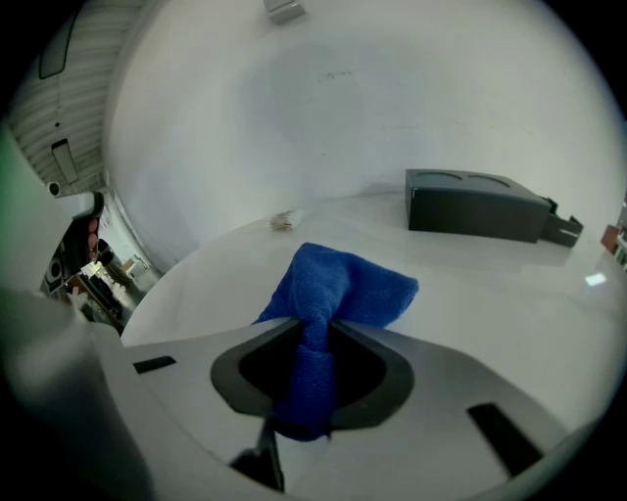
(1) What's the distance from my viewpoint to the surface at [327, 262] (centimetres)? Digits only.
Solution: 13.4
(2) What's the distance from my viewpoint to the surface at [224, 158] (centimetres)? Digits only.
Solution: 42.0
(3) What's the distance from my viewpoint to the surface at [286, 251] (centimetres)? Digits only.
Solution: 24.8
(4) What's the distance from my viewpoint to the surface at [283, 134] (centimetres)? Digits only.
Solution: 33.3
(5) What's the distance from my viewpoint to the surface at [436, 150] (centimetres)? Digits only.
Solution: 24.7
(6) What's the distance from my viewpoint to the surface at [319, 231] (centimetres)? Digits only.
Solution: 27.3
